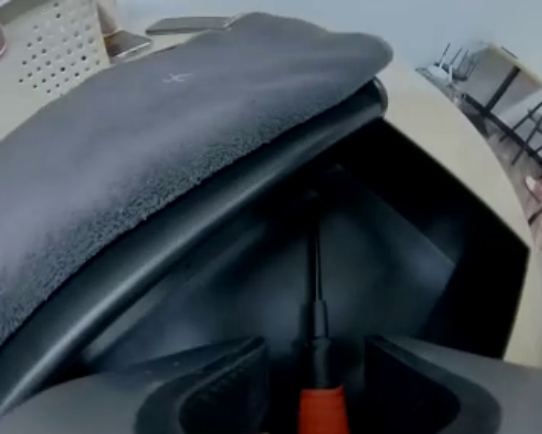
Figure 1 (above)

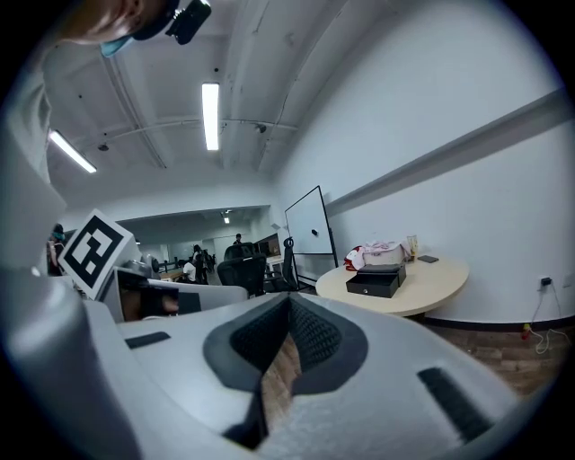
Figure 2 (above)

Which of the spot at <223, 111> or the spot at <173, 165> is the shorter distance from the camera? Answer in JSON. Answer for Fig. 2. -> {"estimate": "spot at <223, 111>"}
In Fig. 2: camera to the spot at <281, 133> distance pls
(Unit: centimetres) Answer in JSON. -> {"estimate_cm": 225.8}
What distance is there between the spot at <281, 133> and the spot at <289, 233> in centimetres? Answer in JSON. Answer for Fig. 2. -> {"estimate_cm": 194.5}
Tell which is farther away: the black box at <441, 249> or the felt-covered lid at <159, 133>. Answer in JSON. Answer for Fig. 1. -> {"estimate": "black box"}
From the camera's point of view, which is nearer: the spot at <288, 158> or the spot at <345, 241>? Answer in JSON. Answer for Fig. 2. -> {"estimate": "spot at <345, 241>"}
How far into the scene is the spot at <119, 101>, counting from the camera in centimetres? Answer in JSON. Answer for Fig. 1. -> {"estimate_cm": 8.9}
